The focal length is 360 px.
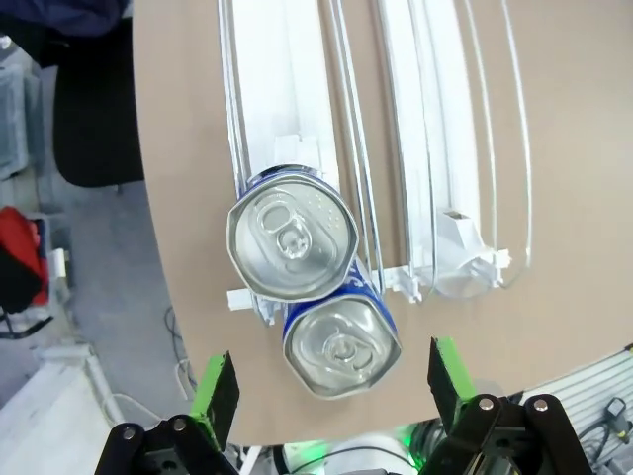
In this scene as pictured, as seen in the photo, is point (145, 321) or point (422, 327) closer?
point (422, 327)

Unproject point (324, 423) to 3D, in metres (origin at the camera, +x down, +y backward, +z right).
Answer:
(0.167, -0.331, 0.001)

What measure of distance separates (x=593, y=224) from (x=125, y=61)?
0.917m

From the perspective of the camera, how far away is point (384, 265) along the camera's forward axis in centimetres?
29.1

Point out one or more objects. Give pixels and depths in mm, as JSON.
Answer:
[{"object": "cans", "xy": [292, 242], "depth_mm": 138}]

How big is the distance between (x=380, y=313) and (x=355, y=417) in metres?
0.229

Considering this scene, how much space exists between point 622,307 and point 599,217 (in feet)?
0.461

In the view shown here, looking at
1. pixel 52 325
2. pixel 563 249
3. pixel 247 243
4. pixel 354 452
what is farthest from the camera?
pixel 52 325

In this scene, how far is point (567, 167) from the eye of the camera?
0.284 m

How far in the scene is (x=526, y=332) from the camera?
0.327 meters

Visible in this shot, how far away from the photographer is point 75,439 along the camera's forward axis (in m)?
1.046

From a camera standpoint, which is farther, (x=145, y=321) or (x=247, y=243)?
(x=145, y=321)

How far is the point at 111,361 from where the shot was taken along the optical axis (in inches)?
49.86

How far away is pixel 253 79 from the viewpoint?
24.2 centimetres

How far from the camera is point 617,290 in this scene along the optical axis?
12.97 inches

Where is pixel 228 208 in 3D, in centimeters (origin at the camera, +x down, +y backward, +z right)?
(-3.7, -27.0, -7.4)

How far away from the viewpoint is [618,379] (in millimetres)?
556

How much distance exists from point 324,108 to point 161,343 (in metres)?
1.271
